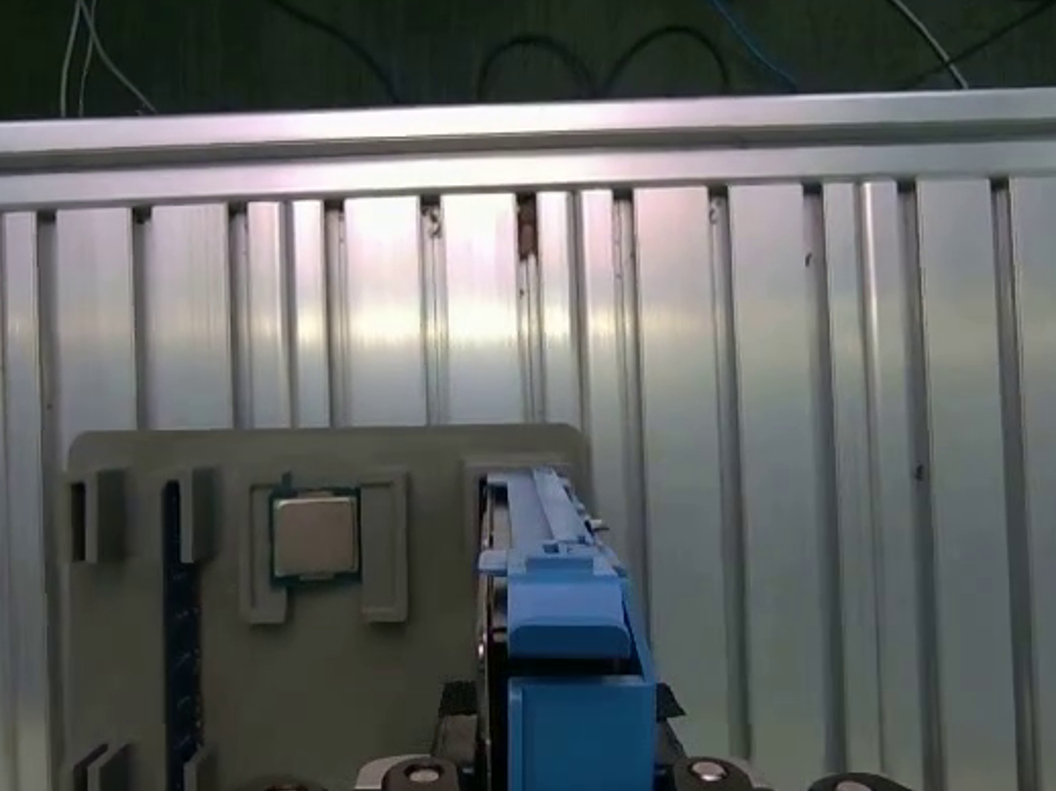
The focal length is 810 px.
Edge to edge, how wide is the chip (metres)? Round it. Number only.

0.03

How far off is the chip from whoever took this picture (metres)? Round it. Number only.

0.31

